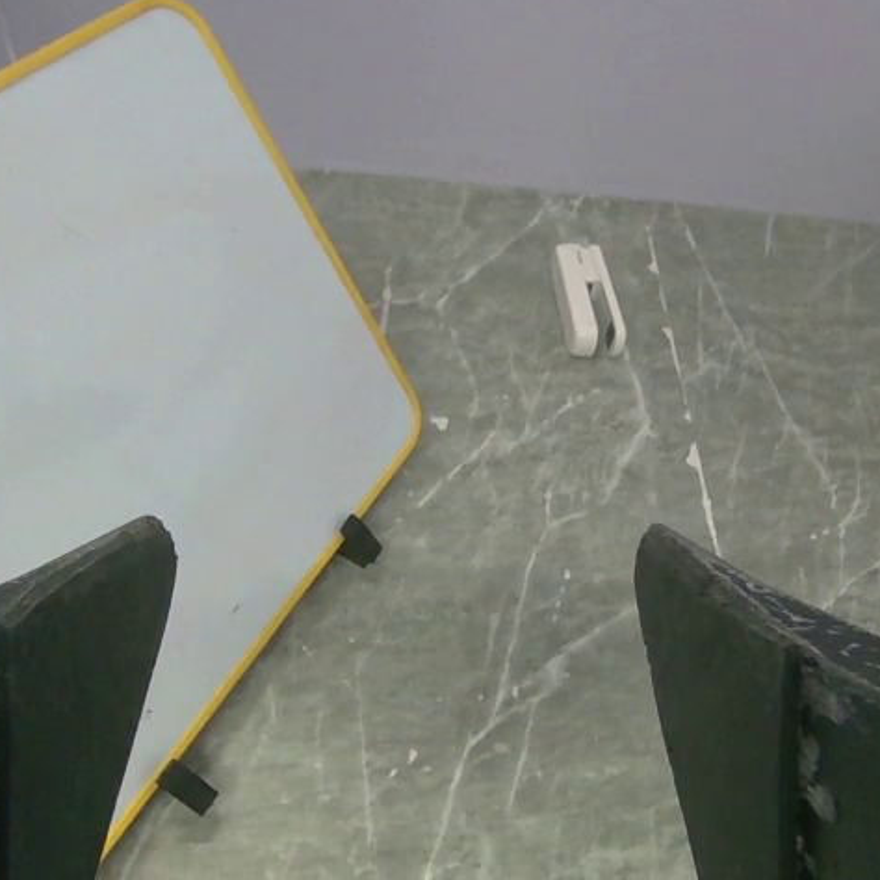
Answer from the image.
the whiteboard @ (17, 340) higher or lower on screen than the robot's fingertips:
higher
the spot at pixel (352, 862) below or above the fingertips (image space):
below
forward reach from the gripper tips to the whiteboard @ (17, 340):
154 millimetres
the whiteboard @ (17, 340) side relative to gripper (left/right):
left
